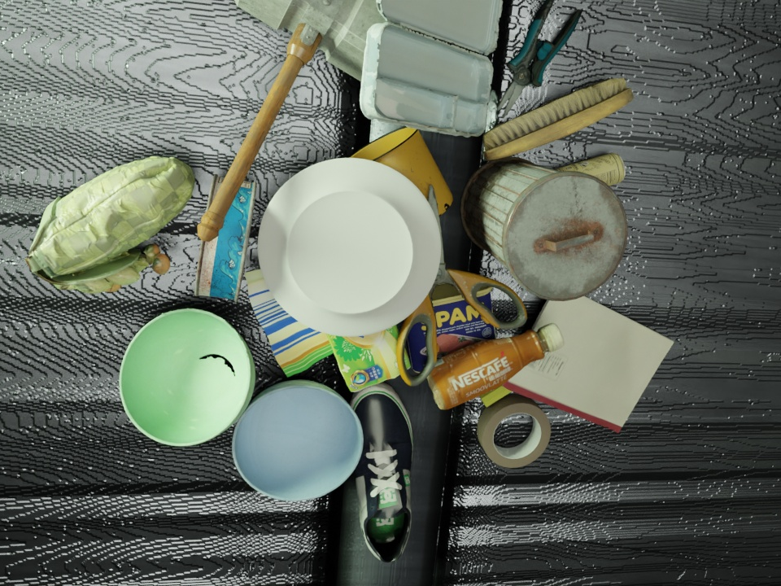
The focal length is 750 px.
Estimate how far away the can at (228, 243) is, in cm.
79.1
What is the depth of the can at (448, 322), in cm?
91.5
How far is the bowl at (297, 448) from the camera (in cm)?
90.1
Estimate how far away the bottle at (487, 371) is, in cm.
87.9
